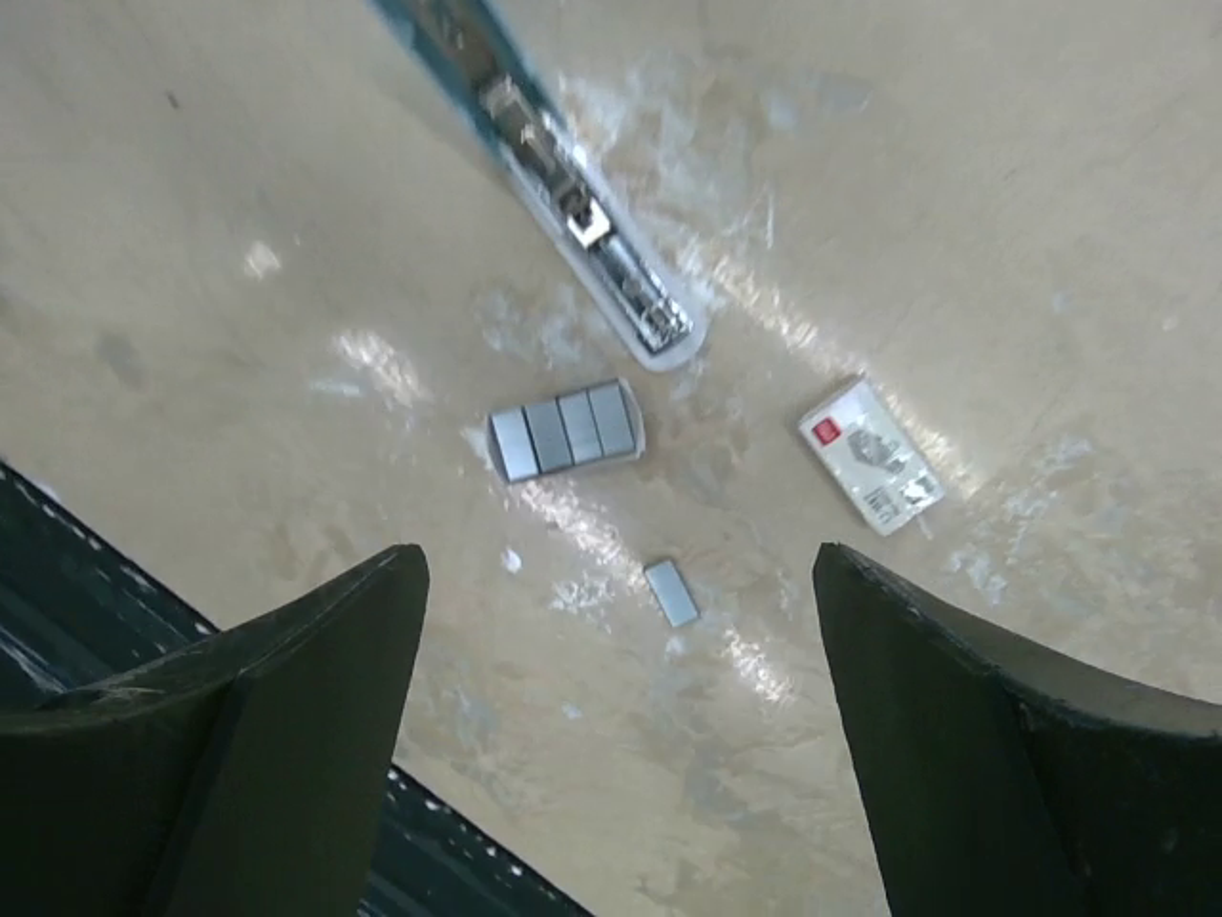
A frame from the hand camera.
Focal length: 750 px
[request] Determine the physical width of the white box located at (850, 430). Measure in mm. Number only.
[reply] 29
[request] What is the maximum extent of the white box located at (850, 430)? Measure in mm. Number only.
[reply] 54
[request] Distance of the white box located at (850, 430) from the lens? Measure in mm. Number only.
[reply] 280
